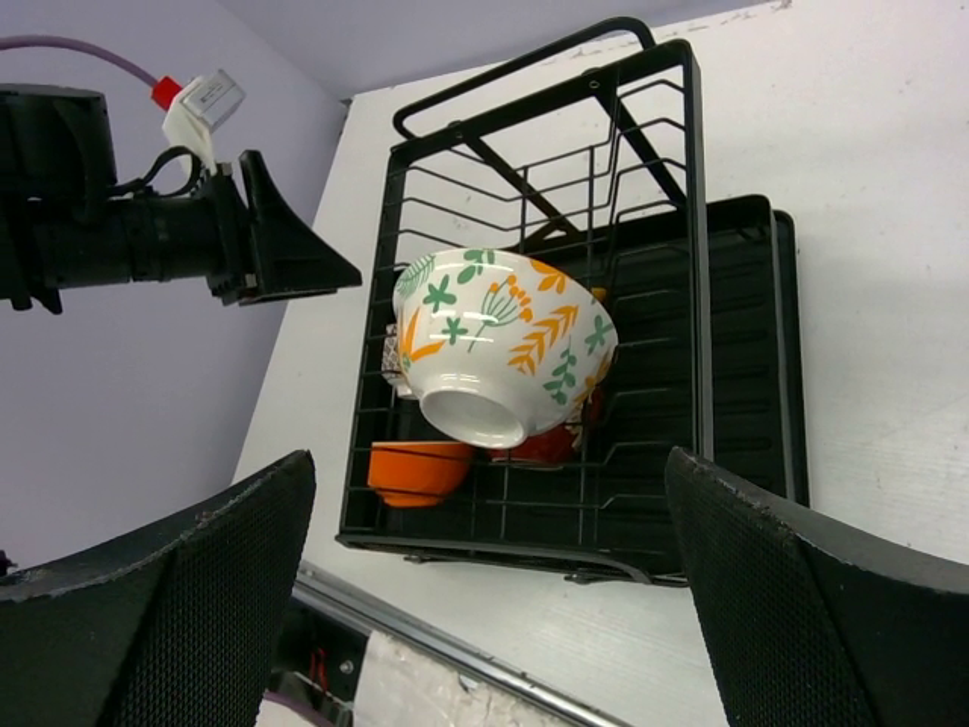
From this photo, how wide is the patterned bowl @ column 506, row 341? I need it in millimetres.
The estimated width of the patterned bowl @ column 506, row 341 is 101 mm.
